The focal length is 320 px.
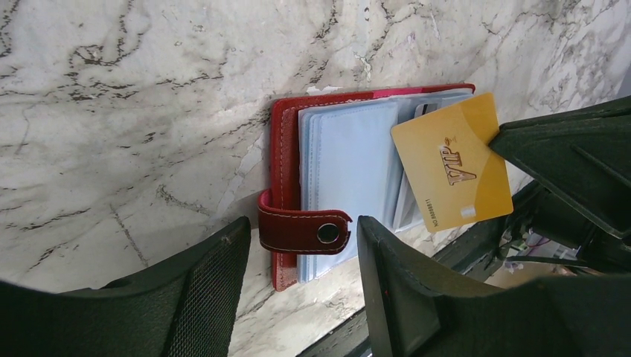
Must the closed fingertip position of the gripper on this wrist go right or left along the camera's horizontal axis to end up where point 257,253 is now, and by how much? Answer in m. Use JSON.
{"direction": "left", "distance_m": 0.023}

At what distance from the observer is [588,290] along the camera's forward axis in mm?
33

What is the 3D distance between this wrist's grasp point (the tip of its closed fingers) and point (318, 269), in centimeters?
4.1

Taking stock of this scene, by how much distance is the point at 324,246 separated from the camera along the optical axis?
0.447 ft

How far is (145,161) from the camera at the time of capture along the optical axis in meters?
0.11

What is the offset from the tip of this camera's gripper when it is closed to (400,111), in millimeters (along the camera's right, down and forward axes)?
(52, -57, 27)

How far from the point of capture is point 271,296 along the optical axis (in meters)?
0.18

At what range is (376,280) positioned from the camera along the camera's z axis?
10.4 centimetres

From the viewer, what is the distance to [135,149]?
0.360 feet

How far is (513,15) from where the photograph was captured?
23.1 cm

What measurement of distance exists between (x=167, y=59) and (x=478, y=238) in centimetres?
36.2

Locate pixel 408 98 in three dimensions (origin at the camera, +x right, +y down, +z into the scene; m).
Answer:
(0.050, -0.047, 0.179)

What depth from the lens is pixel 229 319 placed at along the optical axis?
11.2 centimetres

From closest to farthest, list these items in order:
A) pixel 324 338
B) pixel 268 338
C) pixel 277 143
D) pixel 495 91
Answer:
pixel 277 143 < pixel 268 338 < pixel 324 338 < pixel 495 91

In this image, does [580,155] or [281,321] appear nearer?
[580,155]

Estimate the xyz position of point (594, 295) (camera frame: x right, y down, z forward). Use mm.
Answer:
(28, 12, 33)

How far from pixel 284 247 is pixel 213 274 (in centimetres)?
4.7

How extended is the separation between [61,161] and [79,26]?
40mm

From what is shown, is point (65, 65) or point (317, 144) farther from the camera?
point (317, 144)

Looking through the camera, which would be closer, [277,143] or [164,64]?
[164,64]

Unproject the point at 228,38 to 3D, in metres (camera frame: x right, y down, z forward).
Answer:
(-0.032, -0.052, 0.115)

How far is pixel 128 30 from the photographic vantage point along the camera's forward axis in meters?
0.10

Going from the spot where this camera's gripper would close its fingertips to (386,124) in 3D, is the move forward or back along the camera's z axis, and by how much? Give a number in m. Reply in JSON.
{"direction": "forward", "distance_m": 0.023}

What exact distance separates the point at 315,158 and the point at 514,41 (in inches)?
8.09

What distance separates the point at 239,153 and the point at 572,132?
0.524 ft

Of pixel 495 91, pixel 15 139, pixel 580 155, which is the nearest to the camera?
pixel 15 139

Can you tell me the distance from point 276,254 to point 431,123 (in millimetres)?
106
